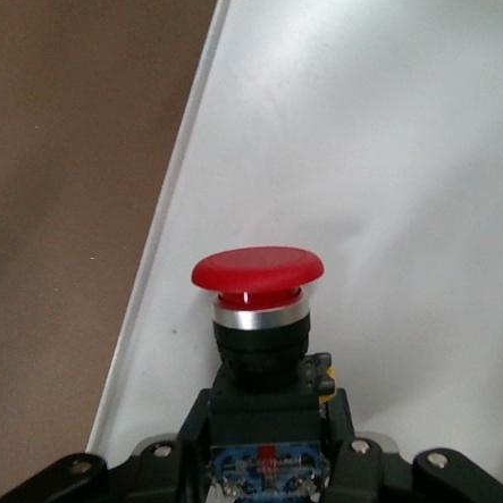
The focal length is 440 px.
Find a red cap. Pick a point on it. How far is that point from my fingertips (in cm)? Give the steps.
Where the fingertips would meet: at (272, 412), depth ≈ 16.4 cm
Red cap: at (254, 278), depth ≈ 12.1 cm
Forward = object depth − fingertip depth = 12.1 − 16.4 = -4.3 cm
Right of the fingertips ≈ -0.2 cm
Down from the fingertips ≈ -5.3 cm
Total distance = √(forward² + right² + down²) = √((-4.3)² + (-0.2)² + (-5.3)²) = 6.8 cm
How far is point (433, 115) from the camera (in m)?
0.154
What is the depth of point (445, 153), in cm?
15.6
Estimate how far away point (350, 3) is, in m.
0.146
